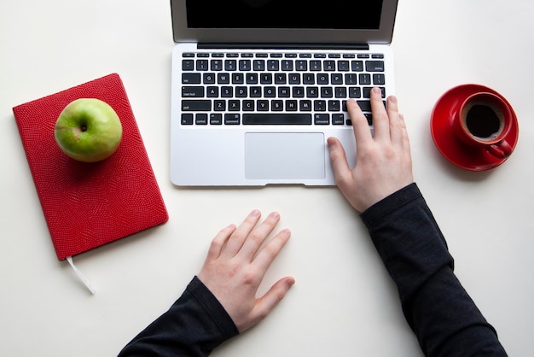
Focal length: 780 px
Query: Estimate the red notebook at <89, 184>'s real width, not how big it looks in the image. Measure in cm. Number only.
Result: 15.3
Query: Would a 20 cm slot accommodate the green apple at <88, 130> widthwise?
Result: yes
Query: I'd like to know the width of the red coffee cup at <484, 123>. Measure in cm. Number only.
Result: 7.7
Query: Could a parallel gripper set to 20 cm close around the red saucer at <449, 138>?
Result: yes
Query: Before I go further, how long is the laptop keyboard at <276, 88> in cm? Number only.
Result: 27.1
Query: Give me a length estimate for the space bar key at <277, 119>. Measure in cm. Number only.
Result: 9.0
